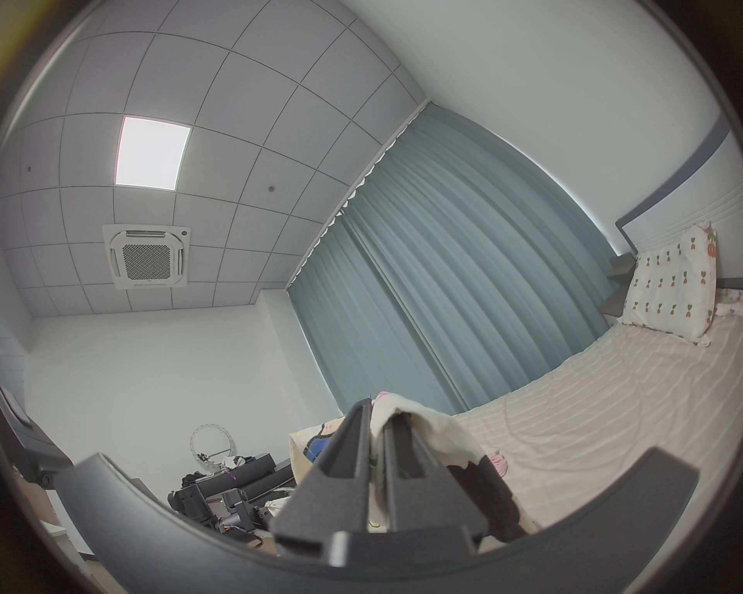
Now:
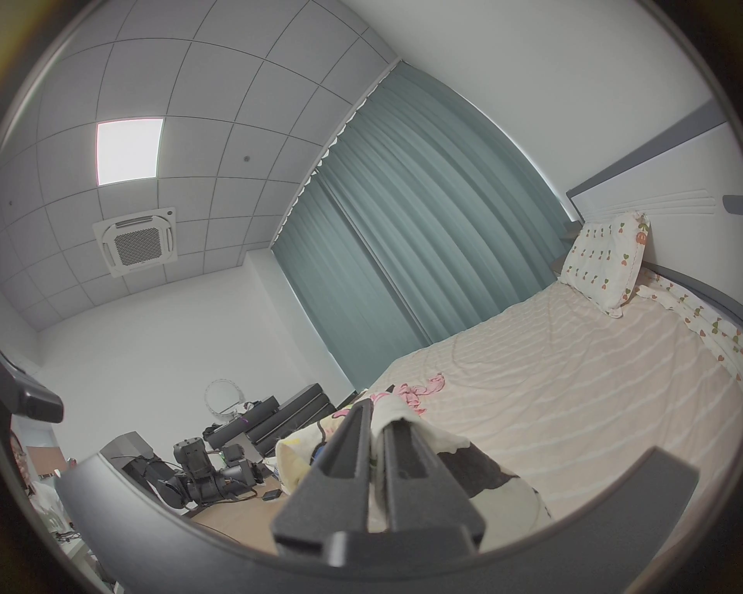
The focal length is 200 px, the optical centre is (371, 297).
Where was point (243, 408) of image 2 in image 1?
[232, 463]
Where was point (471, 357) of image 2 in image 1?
[537, 427]
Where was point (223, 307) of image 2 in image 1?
[228, 345]
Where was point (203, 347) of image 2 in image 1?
[199, 384]
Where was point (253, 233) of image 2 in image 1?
[270, 271]
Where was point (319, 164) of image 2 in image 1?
[345, 205]
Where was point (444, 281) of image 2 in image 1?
[483, 333]
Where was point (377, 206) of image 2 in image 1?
[406, 249]
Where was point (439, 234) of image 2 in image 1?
[478, 279]
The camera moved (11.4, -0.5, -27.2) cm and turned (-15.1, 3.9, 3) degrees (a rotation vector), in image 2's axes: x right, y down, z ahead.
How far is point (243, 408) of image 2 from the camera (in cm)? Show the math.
Same point in image 1: (232, 463)
Lens distortion: too large to triangulate
Depth by eye ~ 200.5 cm
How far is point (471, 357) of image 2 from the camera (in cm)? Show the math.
Same point in image 1: (537, 427)
Lens distortion: too large to triangulate
Depth by eye ~ 102.9 cm
